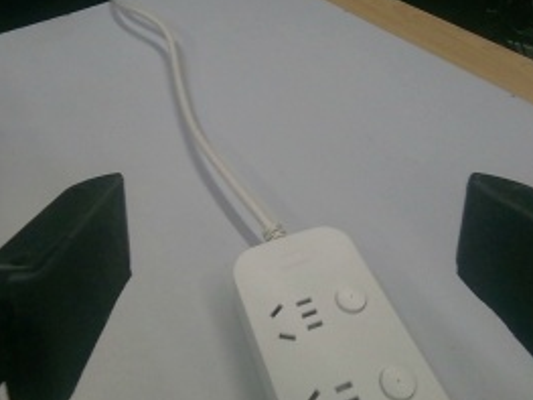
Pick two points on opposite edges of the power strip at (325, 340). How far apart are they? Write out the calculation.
True span ≈ 6.7 cm
Edge pixels: (261, 363), (396, 315)
Apparent span = sqrt((396 - 261)^2 + (363 - 315)^2) = 143 px
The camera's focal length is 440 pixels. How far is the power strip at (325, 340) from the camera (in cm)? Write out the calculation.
Distance = focal length * true span / apparent span = 440 * 6.7 / 143 = 20.6 cm
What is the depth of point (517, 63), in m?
0.414
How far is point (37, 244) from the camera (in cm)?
6.8
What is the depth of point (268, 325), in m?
0.206
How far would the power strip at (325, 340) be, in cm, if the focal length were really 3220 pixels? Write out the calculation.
Distance = focal length * true span / apparent span = 3220 * 6.7 / 143 = 150.9 cm
